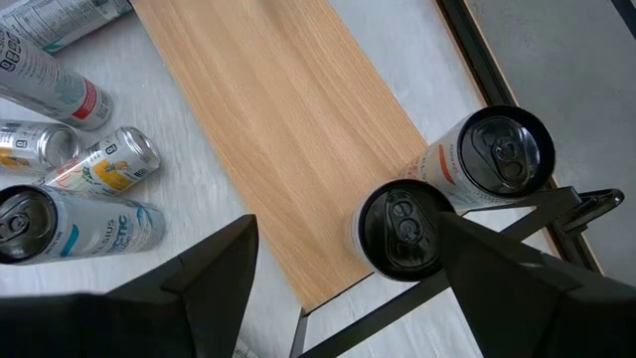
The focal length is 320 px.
From the camera's viewpoint, would 'go left of the pale can at (61, 224)' be a good hint for finding the dark lid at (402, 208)?
no
To bring the black-topped can at (487, 164) to the middle of the view, should the image content be dragged right or left?
left
Which word wrongly describes where the dark lid is relative to the pale can at (61, 224), right or left?
left
